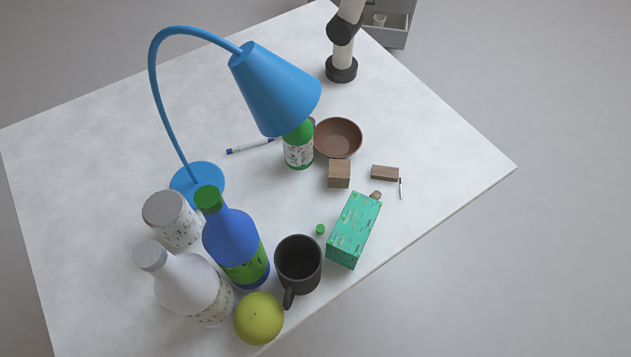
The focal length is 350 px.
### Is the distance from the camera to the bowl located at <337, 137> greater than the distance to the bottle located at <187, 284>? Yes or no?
yes

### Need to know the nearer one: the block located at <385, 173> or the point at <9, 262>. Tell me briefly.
The block located at <385, 173>, it seems.

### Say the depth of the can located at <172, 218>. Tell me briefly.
580 millimetres from the camera.

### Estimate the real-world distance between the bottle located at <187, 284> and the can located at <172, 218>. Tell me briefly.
About 193 millimetres apart.

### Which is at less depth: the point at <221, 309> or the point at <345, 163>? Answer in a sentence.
The point at <221, 309> is nearer.

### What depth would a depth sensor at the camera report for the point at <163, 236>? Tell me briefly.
Estimated at 614 millimetres.

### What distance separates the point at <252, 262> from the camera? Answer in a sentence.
That's 522 millimetres.

